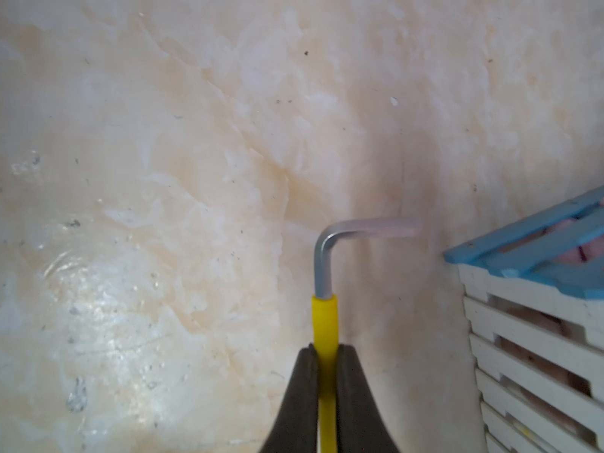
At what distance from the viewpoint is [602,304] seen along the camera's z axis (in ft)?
0.385

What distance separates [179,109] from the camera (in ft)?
0.465

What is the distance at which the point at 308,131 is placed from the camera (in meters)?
0.160

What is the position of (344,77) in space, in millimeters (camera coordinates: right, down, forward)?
(29, -91, 164)

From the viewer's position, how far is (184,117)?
142mm

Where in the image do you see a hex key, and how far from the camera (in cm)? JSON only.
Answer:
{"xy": [324, 270], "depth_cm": 8.7}

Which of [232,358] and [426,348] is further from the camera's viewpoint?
[426,348]

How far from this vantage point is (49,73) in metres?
0.128

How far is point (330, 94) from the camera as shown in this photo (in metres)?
0.162

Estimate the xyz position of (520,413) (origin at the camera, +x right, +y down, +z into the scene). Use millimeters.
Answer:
(167, 134, 182)

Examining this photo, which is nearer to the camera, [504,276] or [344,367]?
[344,367]

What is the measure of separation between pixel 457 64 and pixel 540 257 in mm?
145

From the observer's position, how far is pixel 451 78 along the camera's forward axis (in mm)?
186

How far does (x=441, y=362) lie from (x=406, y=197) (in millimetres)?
133

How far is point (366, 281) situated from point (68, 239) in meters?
0.168

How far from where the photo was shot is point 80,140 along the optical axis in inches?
5.21

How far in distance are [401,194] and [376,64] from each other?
0.086 m
